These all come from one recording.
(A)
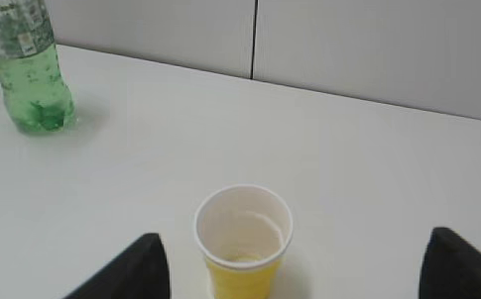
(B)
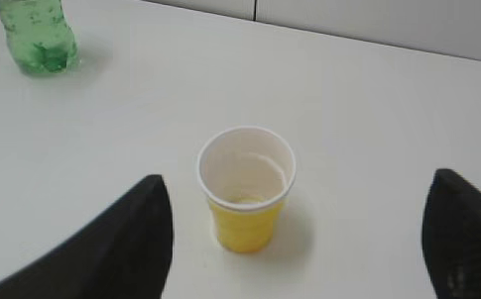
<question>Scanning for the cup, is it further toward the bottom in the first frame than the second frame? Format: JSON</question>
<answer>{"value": "yes"}</answer>
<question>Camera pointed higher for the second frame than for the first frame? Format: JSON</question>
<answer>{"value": "no"}</answer>
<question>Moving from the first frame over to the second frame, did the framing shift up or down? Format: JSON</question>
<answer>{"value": "down"}</answer>
